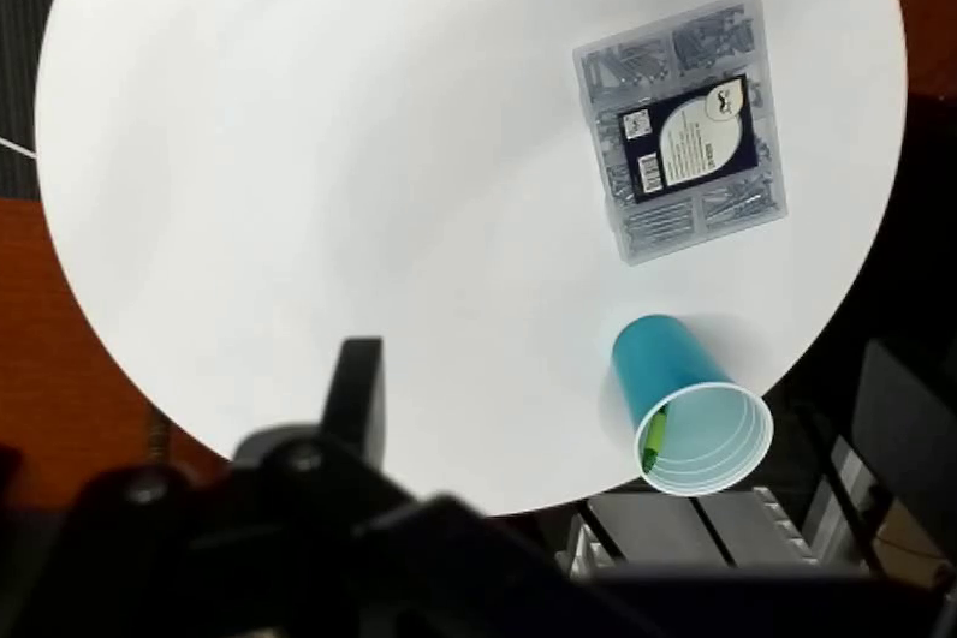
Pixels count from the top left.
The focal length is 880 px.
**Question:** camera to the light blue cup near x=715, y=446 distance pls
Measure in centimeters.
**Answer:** 63.5

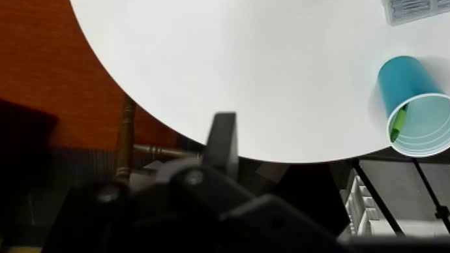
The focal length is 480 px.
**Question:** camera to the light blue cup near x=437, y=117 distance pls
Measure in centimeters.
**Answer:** 61.1

